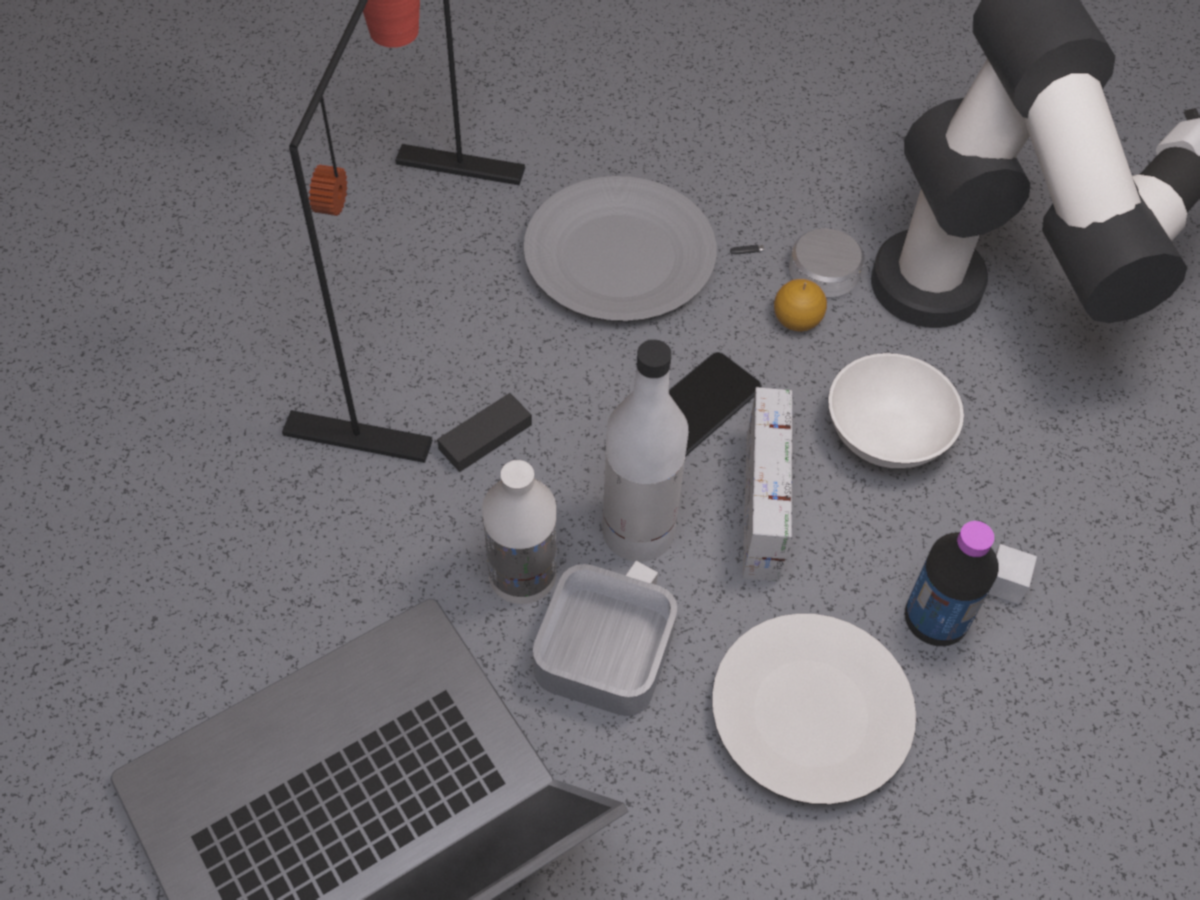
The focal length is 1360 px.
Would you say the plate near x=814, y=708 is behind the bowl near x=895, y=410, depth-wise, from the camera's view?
no
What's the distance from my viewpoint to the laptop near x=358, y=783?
approximately 4.1 ft
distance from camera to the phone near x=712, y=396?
approximately 5.0 ft
